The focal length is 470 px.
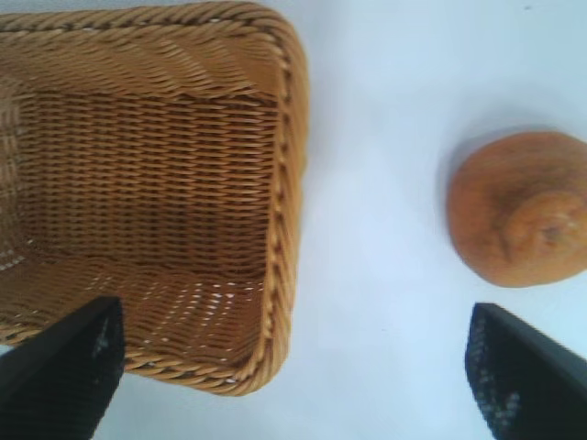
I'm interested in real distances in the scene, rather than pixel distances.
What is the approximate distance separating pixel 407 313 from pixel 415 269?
2.9 cm

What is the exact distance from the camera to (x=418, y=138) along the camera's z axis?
285mm

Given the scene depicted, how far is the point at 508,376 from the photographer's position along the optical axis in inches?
4.06

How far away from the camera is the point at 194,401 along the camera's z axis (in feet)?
1.15

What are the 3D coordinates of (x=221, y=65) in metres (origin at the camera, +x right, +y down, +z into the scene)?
(-0.050, -0.087, 0.269)

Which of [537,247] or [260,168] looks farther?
[260,168]

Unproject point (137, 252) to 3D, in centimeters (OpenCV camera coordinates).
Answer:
(-12.4, 2.7, 33.9)

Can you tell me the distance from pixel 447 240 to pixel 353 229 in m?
0.06

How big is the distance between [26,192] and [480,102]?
0.33 metres

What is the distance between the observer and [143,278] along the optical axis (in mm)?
327

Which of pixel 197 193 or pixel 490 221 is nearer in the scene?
pixel 490 221

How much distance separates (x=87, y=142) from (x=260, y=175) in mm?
137

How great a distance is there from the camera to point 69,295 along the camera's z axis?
0.31 meters

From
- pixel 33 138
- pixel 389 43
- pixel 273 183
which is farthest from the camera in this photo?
pixel 33 138

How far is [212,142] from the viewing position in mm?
315

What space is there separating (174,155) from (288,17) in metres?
0.12

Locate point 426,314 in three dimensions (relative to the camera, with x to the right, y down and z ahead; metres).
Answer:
(0.074, 0.062, 0.298)

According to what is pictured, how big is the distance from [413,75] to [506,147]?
6.8cm

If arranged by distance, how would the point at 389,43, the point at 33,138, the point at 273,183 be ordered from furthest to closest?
1. the point at 33,138
2. the point at 389,43
3. the point at 273,183

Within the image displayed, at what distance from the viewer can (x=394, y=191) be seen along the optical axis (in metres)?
0.29

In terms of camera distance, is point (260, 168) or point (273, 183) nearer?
point (273, 183)

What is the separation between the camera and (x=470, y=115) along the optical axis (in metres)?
0.28

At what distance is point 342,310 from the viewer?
312mm
